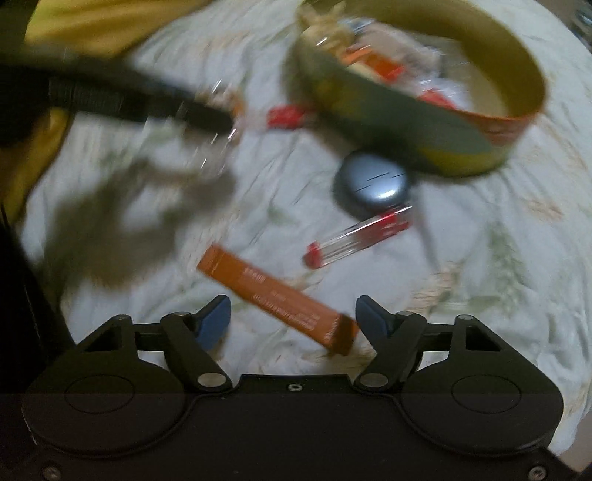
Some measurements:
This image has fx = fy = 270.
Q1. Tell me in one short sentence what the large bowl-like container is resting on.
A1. It is resting on a pale cloth with a faint leafy pattern.

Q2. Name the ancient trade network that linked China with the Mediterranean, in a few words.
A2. The Silk Road

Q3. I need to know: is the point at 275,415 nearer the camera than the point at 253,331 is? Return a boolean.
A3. True

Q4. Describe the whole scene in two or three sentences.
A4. A pale, leaf-patterned cloth holds an orange-brown stick-shaped packet, a clear tube with red ends, a shiny dark rounded object and a greenish container filled with small wrapped items. Black gripper fingers with blue-grey tips reach in from the bottom edge. Another dark, blurry tool extends from the left, near something yellow.

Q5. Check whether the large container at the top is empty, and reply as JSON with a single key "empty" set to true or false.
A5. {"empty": false}

